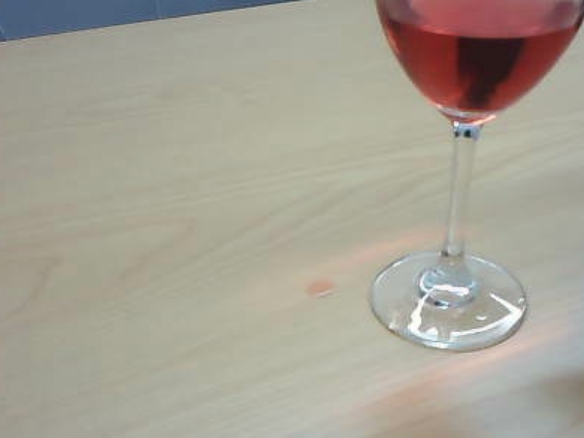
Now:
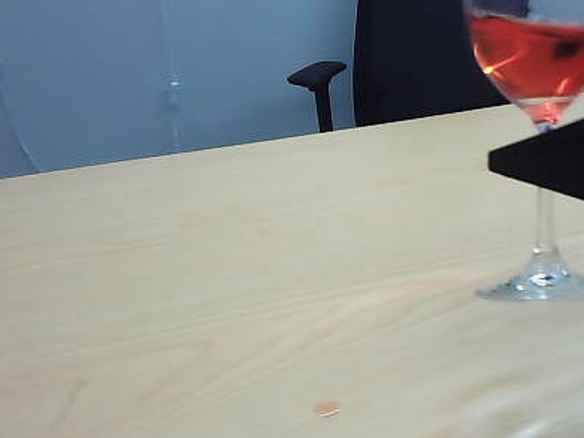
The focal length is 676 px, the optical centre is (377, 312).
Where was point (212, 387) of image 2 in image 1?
[196, 266]
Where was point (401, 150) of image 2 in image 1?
hidden
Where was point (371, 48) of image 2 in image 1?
out of view
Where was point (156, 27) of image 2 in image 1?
out of view
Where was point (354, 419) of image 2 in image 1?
[350, 298]
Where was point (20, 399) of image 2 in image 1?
out of view
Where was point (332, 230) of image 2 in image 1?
[325, 102]
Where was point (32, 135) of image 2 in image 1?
[5, 13]
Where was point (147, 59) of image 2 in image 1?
out of view
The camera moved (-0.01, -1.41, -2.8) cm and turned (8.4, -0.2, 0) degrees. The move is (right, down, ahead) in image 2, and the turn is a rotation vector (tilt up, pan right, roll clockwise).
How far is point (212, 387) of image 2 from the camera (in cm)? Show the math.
Match in image 1: (196, 266)
Lens distortion: small
Without the rotation = (196, 266) rotated by (-8.4, 0.2, 0) degrees = (198, 365)
Disparity in y = 365 - 387 = -22 px
Pixels from centre = 365 - 312 = 53 px
Depth = (focal length · move down - pixels from centre · move ahead) / disparity = (676 · (-1.41) - 53 · (-2.8)) / (-22) = (-953.16 - (-148.4)) / (-22) = -804.76 / (-22) = 36.6 cm
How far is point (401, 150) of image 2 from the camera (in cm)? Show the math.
Match in image 1: hidden, so can't triangulate
Depth ≈ 74.2 cm
